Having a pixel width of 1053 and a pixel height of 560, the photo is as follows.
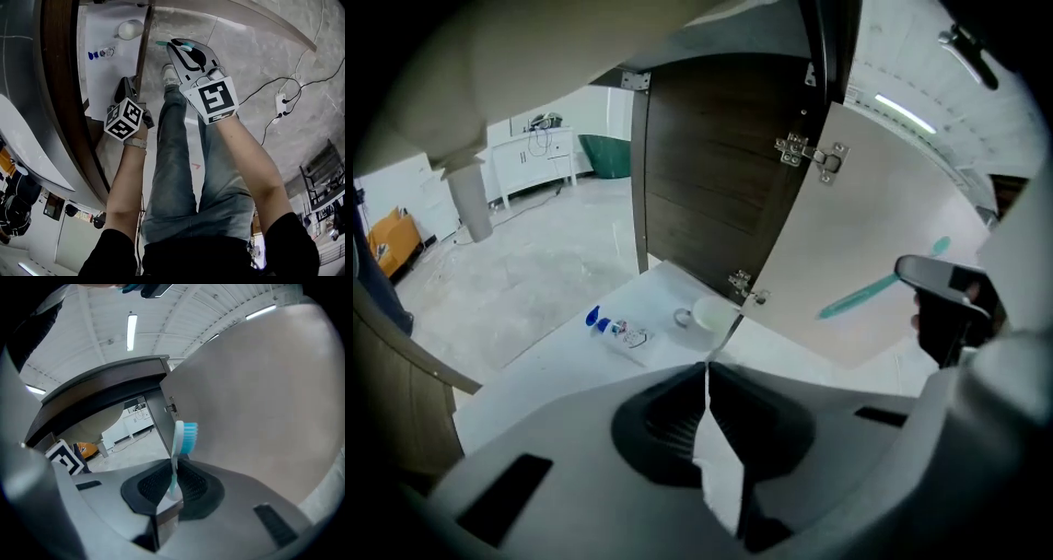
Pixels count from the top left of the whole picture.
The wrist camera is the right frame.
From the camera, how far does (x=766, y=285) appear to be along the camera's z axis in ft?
1.107

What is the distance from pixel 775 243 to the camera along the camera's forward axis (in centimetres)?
30.3

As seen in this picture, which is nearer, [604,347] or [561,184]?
[604,347]

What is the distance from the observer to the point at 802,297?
0.992 feet

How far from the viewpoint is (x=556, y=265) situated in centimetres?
69.8

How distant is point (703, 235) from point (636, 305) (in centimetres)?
23.3

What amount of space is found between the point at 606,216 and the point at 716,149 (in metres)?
1.233

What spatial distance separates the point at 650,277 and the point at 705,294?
0.162m

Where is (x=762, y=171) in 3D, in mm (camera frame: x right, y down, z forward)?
(103, -191, 245)

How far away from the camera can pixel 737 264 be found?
380 millimetres

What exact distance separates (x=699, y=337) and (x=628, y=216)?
4.015 feet

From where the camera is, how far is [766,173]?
0.801 feet

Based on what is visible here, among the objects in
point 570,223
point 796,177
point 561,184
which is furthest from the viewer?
point 561,184

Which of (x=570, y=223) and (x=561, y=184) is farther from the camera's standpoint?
(x=561, y=184)

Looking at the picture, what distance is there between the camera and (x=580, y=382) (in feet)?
0.769

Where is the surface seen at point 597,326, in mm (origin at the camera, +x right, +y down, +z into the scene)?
(-230, 99, 316)

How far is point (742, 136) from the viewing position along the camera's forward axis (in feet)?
0.750
